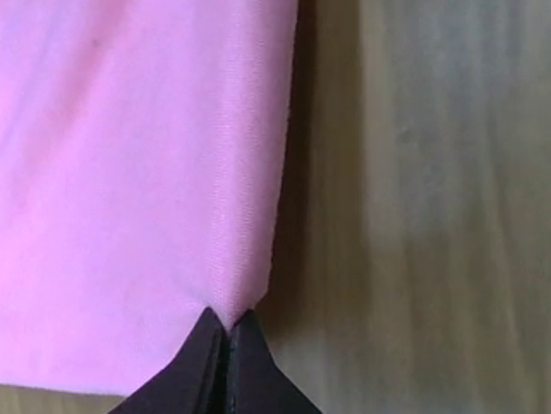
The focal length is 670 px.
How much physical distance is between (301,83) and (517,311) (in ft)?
0.259

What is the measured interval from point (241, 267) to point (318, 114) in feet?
0.153

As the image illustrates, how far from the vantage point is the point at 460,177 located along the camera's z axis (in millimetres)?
163

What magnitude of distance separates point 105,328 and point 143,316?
1.6cm

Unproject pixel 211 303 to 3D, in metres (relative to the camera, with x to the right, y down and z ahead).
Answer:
(-0.016, 0.024, 0.166)

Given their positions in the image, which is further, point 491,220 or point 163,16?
point 163,16

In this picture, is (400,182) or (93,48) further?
(93,48)

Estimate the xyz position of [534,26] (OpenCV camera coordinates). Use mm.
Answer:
(58, -40, 154)

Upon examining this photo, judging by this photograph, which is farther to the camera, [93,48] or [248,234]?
[93,48]

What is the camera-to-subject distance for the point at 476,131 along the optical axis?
0.528 feet

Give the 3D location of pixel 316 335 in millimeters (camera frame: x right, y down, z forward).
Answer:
(11, 35, 182)

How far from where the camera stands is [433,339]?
16.8cm

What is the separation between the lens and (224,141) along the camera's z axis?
0.167 metres

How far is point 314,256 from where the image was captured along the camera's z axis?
0.181 m

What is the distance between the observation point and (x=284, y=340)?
18.6cm

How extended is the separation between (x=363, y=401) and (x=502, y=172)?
2.72 inches

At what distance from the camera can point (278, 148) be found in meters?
0.167

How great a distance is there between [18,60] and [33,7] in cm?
1.7

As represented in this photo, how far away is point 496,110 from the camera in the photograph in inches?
6.25

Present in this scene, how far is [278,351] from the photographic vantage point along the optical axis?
18.7 cm

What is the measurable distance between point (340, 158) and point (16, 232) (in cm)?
11.0
